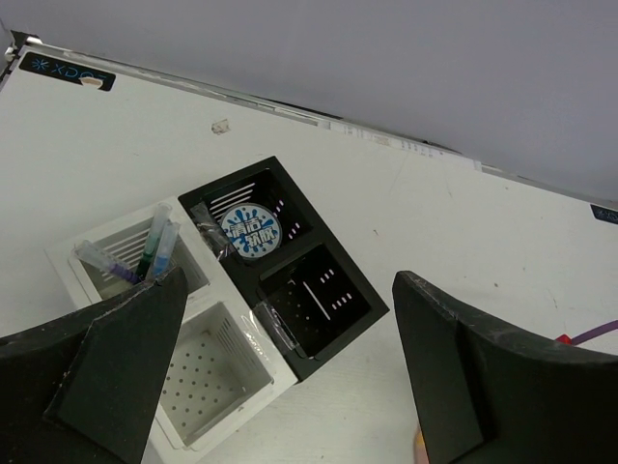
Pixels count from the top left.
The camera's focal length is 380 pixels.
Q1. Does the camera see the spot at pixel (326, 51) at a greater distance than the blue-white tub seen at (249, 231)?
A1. yep

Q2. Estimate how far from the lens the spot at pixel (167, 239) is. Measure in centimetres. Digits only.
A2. 30.8

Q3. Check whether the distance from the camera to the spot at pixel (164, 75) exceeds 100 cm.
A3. nope

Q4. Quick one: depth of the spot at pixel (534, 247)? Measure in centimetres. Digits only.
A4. 63.3

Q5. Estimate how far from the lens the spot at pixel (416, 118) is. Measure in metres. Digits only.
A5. 0.636

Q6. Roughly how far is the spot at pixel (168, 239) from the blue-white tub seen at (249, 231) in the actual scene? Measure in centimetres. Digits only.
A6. 9.0

